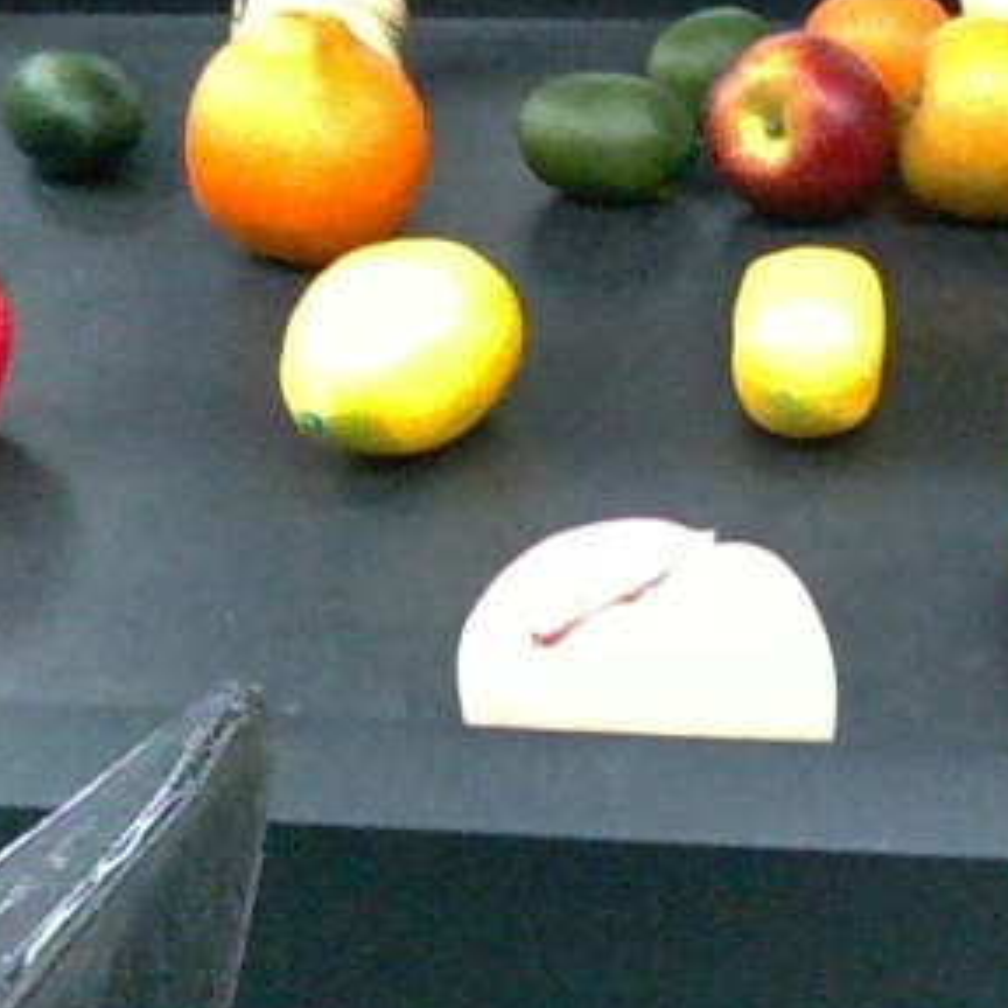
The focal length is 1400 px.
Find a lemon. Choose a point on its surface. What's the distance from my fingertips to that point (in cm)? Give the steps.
Where the fingertips would meet: pixel (824, 739), depth ~ 10.0 cm
Lemon: pixel (407, 341), depth ~ 44.0 cm
Forward = object depth - fingertip depth = 44.0 - 10.0 = 34.0 cm
Right of the fingertips ~ -10.5 cm
Down from the fingertips ~ -4.9 cm
Distance = sqrt(forward**2 + right**2 + down**2) = sqrt(34.0**2 + (-10.5)**2 + (-4.9)**2) = 35.9 cm
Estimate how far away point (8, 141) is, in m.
0.72
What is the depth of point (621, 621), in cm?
34.8
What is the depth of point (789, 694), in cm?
32.4
